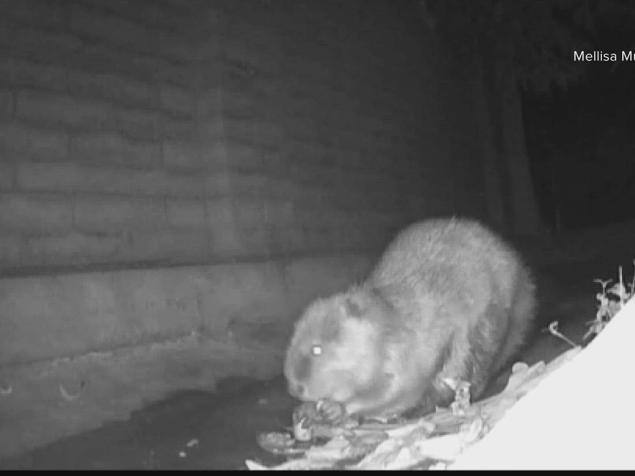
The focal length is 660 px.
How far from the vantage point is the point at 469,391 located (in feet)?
10.2

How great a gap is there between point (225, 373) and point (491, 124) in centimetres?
862

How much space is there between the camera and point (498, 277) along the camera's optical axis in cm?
360

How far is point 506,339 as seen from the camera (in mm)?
3590

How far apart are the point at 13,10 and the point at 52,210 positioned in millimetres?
1191

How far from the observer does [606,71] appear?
13.8 meters

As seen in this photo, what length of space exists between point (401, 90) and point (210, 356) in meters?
5.16

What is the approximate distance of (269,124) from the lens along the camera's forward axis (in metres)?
5.32

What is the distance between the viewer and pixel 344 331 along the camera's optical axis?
2.69 meters

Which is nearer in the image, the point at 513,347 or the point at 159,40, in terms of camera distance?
the point at 513,347

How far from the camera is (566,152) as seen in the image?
1502 centimetres

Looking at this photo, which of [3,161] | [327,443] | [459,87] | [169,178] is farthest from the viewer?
[459,87]

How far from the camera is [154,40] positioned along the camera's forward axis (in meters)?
4.70

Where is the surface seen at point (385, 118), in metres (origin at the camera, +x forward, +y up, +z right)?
(7.53, 1.37, 0.77)

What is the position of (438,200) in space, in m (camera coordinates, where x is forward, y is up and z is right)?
(8.98, 0.51, 1.65)

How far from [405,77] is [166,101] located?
4324 millimetres

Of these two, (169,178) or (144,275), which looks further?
(169,178)

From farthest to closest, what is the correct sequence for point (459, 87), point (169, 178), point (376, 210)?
point (459, 87) > point (376, 210) > point (169, 178)

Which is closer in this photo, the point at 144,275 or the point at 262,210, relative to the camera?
the point at 144,275

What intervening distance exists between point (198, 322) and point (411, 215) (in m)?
4.31

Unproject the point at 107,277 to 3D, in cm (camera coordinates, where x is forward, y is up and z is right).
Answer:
(369, -22, -118)

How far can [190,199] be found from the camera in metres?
4.75

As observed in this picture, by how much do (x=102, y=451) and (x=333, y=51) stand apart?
16.0 feet
